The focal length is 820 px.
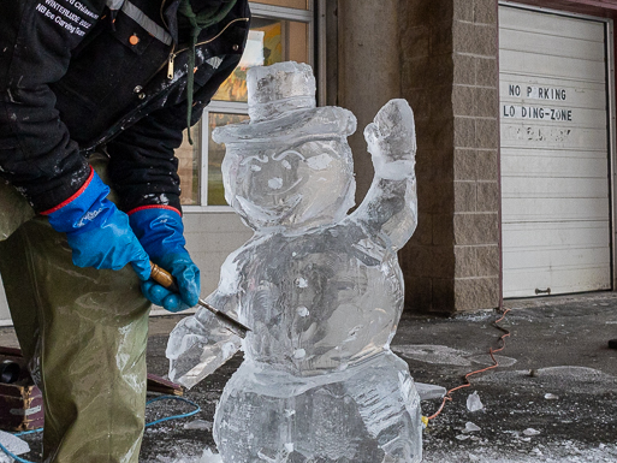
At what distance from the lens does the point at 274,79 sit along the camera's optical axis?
6.61ft

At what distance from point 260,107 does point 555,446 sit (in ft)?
5.19

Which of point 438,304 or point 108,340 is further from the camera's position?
point 438,304

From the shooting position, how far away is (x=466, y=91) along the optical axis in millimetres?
5945

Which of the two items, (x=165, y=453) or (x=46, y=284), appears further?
(x=165, y=453)

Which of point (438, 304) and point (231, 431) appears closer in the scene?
point (231, 431)

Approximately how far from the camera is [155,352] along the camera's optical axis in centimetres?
448

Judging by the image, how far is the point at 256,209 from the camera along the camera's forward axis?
2.02 metres

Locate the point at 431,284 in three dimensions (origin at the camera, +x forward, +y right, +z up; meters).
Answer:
(6.07, 0.89, -0.38)

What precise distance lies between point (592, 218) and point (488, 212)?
1.56 metres

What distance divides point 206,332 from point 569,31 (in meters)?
5.89

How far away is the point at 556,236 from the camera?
273 inches

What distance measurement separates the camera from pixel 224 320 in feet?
6.53

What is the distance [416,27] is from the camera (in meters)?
6.08

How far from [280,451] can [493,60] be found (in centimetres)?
470

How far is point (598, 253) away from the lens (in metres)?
7.23

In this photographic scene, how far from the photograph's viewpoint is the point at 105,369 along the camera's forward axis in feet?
6.00

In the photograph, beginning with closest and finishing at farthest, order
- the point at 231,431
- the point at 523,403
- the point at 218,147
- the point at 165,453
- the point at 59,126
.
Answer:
the point at 59,126 < the point at 231,431 < the point at 165,453 < the point at 523,403 < the point at 218,147

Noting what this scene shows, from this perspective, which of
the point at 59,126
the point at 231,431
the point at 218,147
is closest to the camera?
the point at 59,126

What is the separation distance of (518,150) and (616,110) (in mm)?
1279

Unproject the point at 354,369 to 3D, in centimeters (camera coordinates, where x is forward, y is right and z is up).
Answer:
(201, 11, -33)

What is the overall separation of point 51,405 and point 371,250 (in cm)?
83

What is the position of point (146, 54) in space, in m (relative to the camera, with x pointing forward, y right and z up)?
(1.73, -0.35, 0.38)
